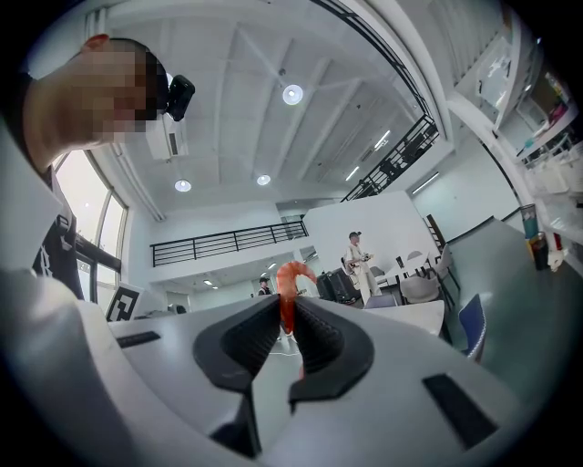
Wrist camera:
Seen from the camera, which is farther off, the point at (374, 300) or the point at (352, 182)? the point at (352, 182)
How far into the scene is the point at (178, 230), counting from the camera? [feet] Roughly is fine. approx. 15 feet
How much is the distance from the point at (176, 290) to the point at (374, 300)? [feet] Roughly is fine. approx. 29 feet
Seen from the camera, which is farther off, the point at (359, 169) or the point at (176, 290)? the point at (359, 169)
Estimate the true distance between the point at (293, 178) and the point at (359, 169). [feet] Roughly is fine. approx. 14 feet
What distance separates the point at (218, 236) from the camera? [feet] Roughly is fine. approx. 16 feet
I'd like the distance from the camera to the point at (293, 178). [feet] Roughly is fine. approx. 24 feet
